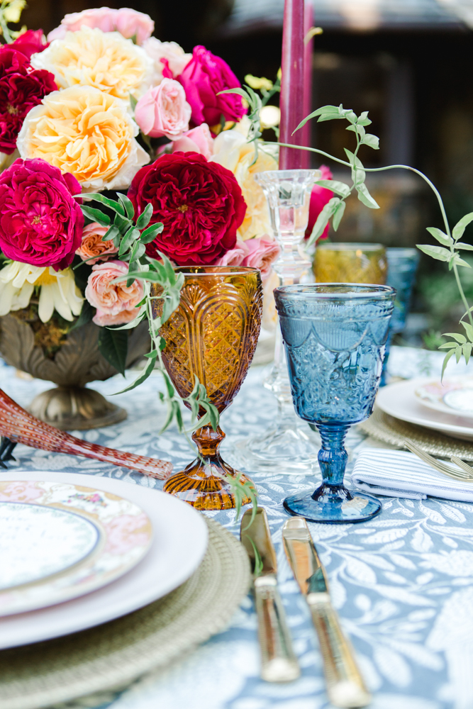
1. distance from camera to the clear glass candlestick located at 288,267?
roughly 78 centimetres
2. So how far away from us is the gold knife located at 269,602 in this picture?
roughly 54 centimetres
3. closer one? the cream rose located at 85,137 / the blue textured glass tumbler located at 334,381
the blue textured glass tumbler
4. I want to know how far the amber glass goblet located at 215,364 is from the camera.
roughly 68 centimetres
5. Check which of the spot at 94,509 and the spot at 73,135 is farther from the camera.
the spot at 73,135
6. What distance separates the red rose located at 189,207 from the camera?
roughly 72 centimetres
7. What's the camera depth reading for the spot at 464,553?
roughly 61 centimetres
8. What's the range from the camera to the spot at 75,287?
roughly 78 centimetres
